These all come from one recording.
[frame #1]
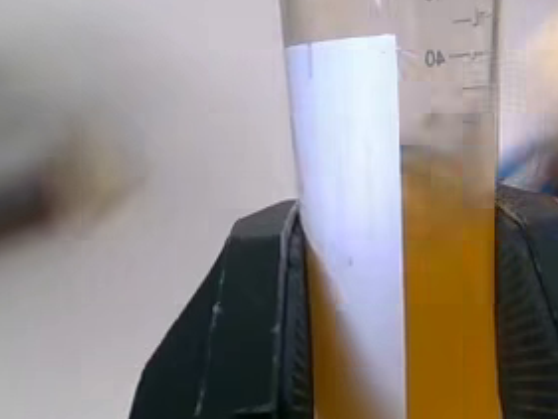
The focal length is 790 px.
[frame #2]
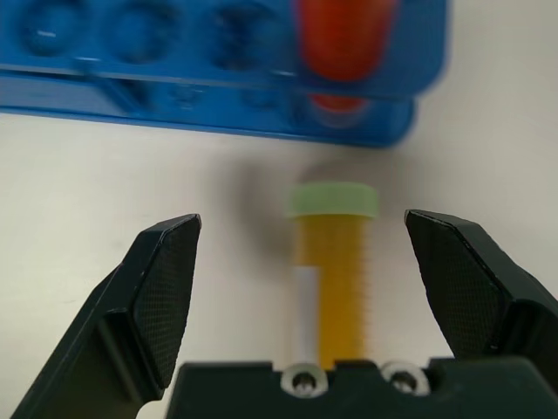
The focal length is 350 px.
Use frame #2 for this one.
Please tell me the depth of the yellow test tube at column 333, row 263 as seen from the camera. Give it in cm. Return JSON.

{"estimate_cm": 12.5}

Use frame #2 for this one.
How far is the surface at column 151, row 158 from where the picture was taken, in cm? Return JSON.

{"estimate_cm": 16.3}

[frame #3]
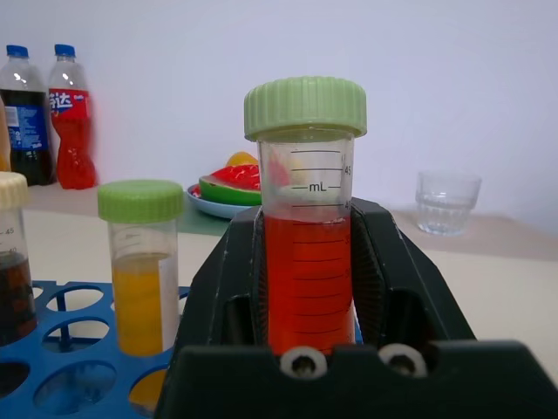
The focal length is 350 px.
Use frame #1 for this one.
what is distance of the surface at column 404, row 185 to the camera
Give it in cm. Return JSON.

{"estimate_cm": 8.2}

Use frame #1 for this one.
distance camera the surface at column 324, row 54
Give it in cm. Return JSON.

{"estimate_cm": 8.3}

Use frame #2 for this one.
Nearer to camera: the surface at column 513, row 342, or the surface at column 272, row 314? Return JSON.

{"estimate": "surface at column 513, row 342"}

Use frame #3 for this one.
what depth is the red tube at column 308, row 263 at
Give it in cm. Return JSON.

{"estimate_cm": 8.6}

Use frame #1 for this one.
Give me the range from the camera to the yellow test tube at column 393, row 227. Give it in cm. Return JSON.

{"estimate_cm": 8.3}

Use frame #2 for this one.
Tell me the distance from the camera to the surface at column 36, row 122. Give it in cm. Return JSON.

{"estimate_cm": 16.8}

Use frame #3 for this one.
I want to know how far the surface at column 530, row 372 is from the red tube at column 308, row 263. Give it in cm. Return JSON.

{"estimate_cm": 4.7}

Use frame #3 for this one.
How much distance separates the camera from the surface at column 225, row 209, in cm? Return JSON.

{"estimate_cm": 46.9}

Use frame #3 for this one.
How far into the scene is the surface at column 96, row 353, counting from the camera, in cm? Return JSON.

{"estimate_cm": 14.6}

